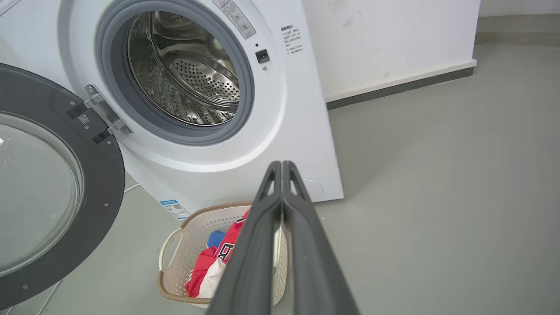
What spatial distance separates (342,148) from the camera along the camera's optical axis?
856 millimetres

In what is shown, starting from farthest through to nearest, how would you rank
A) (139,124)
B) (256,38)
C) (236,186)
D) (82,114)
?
(236,186) → (139,124) → (82,114) → (256,38)

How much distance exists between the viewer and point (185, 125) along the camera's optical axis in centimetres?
60.9

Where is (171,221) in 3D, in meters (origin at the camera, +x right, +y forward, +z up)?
(-0.425, 0.856, -0.265)

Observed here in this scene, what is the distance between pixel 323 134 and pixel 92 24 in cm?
51.8

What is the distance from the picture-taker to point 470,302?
402 millimetres

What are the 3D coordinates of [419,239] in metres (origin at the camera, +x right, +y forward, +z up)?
(0.350, 0.525, -0.209)

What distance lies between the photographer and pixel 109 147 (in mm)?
514

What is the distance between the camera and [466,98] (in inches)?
33.19

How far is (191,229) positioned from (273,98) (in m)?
0.441

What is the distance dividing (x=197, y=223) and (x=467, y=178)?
2.588 ft

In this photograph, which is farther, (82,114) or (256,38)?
(82,114)

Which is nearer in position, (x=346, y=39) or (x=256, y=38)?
(x=256, y=38)

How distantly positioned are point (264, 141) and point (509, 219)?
0.615 m

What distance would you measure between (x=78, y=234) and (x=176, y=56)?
25.14 inches

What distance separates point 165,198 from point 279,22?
0.633 metres

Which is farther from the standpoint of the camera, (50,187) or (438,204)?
(438,204)

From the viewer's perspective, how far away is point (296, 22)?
1.175 ft

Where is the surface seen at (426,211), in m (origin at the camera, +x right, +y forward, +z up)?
(0.397, 0.571, -0.151)

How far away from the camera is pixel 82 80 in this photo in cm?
48.0

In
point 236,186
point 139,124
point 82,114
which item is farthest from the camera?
point 236,186

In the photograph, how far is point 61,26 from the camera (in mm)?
397

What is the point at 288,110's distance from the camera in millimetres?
466
